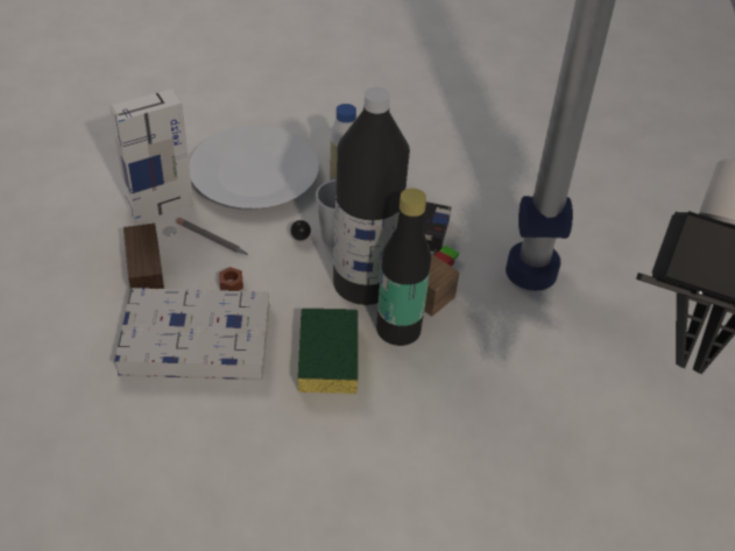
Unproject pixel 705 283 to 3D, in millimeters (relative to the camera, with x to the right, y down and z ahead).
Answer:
(259, 6, 738)

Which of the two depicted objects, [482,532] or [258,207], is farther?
[258,207]

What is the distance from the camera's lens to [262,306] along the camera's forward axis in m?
1.23

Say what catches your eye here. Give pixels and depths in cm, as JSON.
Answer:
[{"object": "block", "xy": [143, 256], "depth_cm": 127.8}, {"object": "bottle", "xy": [404, 274], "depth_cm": 114.1}, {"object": "nut", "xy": [231, 275], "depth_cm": 129.8}, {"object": "sponge", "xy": [329, 351], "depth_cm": 117.9}]

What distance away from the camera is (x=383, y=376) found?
1199mm

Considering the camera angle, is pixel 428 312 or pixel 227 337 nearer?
pixel 227 337

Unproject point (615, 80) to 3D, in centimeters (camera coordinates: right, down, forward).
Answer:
(43.6, -34.2, 168.8)

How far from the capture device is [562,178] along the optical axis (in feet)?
3.92

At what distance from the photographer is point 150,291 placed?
1.24 metres

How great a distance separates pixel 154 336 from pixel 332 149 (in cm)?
40.8

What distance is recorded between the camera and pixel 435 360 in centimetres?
122.2

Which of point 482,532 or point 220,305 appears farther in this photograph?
point 220,305

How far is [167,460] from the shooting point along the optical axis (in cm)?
109.5

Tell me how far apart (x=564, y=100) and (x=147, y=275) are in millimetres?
579

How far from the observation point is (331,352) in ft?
3.87

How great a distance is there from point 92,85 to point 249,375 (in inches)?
27.63

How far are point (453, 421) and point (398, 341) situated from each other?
134 millimetres

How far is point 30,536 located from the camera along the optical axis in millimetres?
1018
